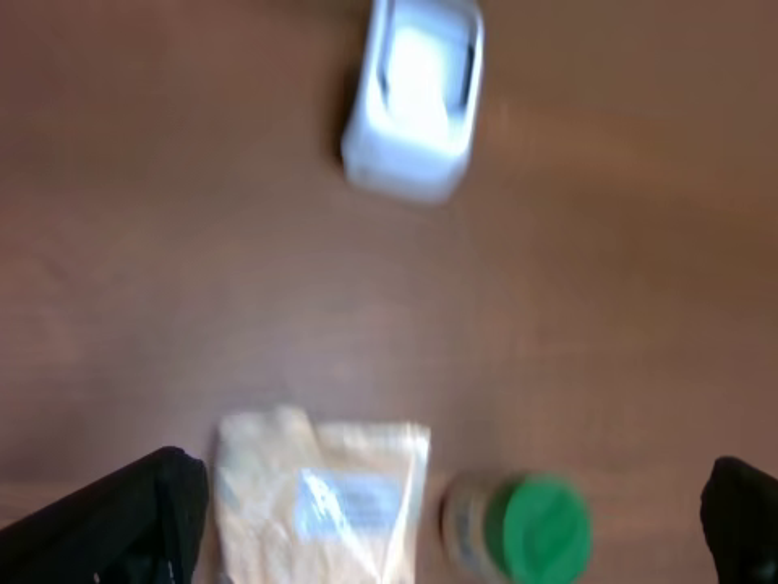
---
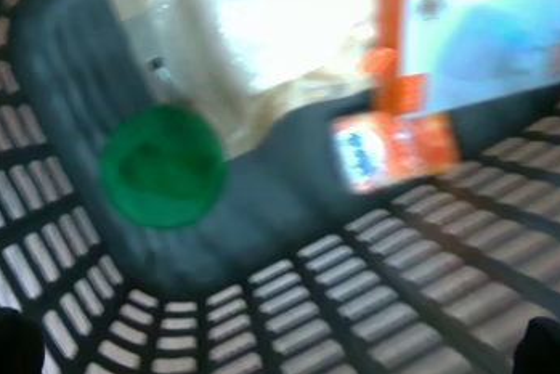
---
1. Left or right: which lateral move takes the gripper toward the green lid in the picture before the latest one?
right
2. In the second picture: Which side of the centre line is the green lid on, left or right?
left
